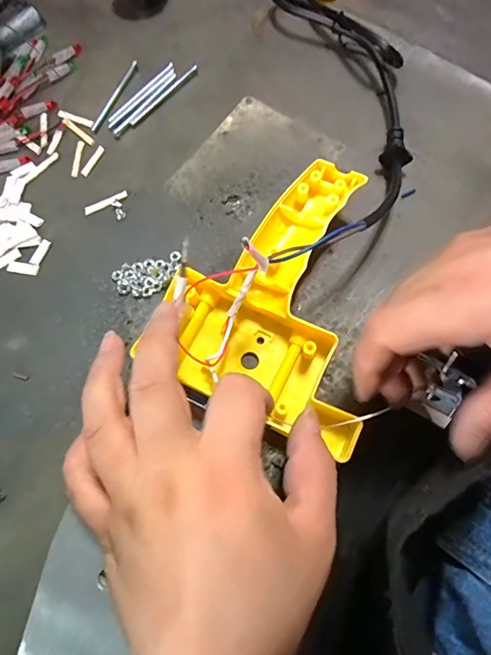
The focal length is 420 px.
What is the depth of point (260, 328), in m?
0.210
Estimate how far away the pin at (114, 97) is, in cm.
32.4
